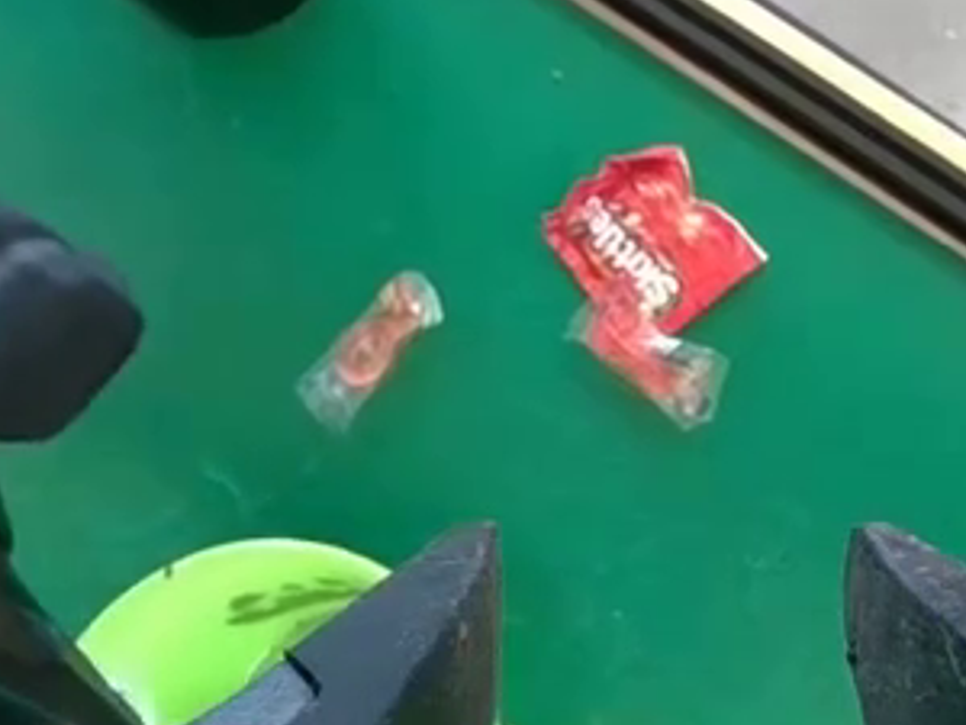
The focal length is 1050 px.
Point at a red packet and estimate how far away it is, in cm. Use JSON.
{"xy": [658, 252], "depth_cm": 45.1}
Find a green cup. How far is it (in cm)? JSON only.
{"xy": [201, 626], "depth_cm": 37.6}
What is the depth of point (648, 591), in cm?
43.2
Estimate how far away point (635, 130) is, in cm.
47.6
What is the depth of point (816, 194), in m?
0.465
